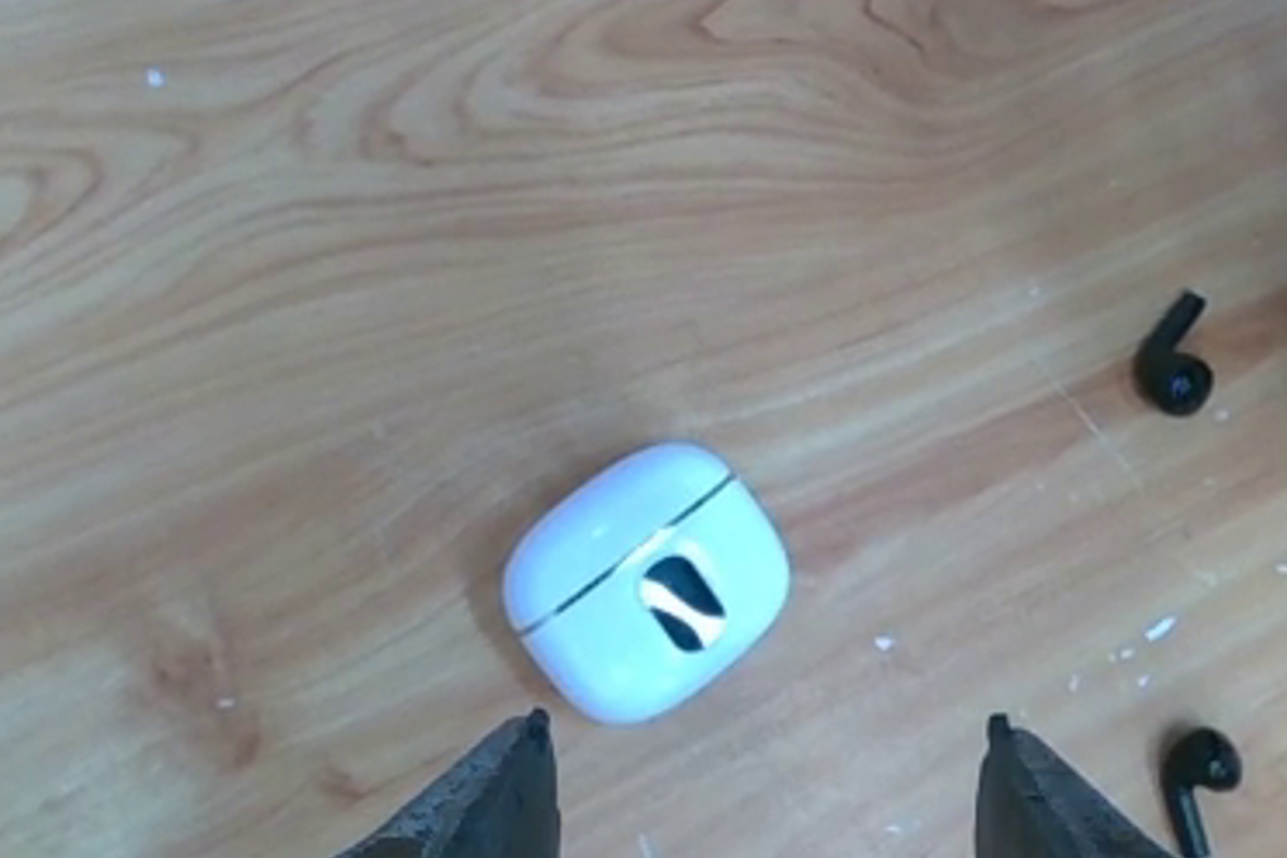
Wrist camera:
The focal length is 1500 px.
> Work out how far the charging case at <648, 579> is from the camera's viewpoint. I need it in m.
I'd estimate 0.285 m.
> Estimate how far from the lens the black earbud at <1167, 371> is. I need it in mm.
The depth is 345 mm.
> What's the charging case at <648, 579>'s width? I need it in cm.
Something like 5.2 cm.
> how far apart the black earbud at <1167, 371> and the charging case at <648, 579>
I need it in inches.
roughly 5.4 in
